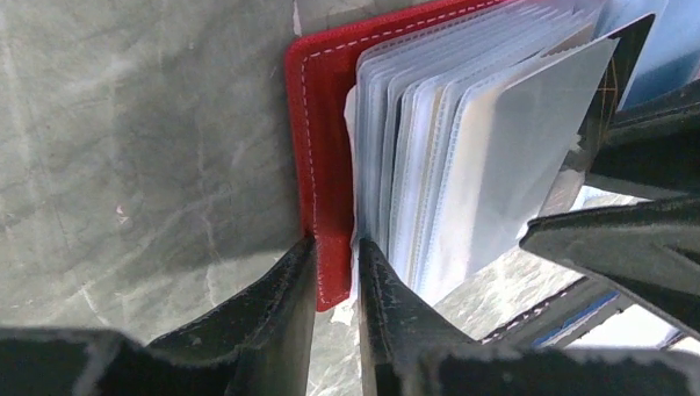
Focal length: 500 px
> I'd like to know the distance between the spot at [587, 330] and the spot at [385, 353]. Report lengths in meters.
0.413 m
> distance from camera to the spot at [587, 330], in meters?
0.421 m
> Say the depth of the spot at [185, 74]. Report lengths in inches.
3.9 in
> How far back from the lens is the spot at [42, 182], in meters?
0.099 m
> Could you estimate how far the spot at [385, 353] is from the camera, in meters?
0.070 m
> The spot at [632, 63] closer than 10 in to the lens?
yep
